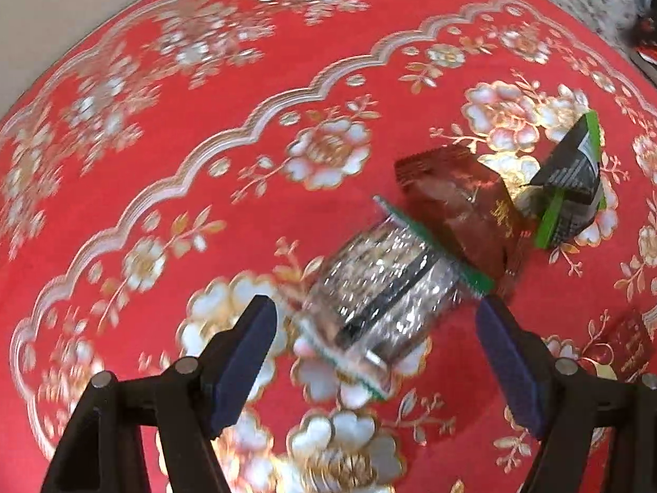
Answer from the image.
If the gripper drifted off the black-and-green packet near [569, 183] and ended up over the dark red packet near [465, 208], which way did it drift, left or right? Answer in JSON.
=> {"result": "left"}
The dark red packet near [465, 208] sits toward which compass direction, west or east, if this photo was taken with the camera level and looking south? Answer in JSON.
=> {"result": "west"}
